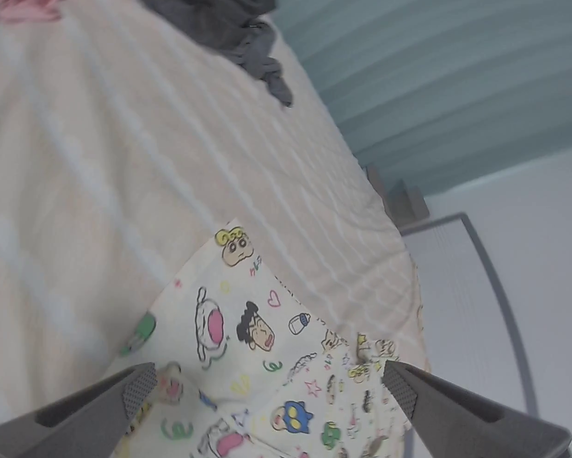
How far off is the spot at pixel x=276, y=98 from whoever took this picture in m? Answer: About 0.534 m.
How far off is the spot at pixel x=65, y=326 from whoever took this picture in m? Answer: About 0.102 m.
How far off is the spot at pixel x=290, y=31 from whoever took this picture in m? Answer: About 1.048 m.
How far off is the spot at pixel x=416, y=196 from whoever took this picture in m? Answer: About 1.489 m.
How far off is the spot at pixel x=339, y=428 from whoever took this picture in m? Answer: About 0.295 m.
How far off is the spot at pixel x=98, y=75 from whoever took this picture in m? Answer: About 0.168 m.
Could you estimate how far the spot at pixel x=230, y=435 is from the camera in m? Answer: About 0.146 m.
